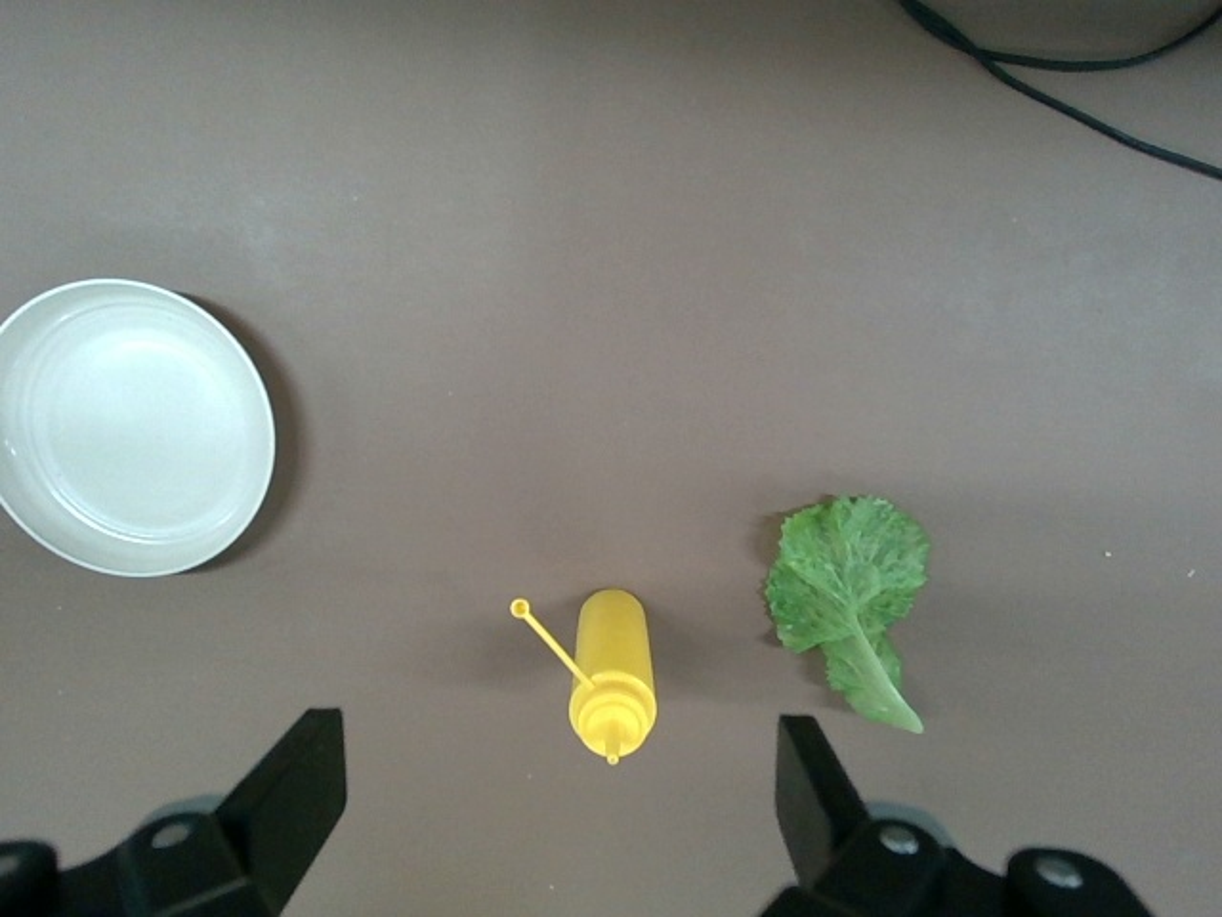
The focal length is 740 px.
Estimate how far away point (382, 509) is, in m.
0.52
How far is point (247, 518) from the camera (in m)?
0.50
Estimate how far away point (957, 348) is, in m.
0.51
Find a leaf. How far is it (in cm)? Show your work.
Pixel: (852, 591)
Opposite edges: (842, 695), (849, 497)
Apparent span = sqrt((849 - 842)^2 + (695 - 497)^2) = 198 px
Real span: about 14.3 cm
Distance from the camera = focal length * real span / apparent span = 740 * 14.3 / 198 = 53.4 cm
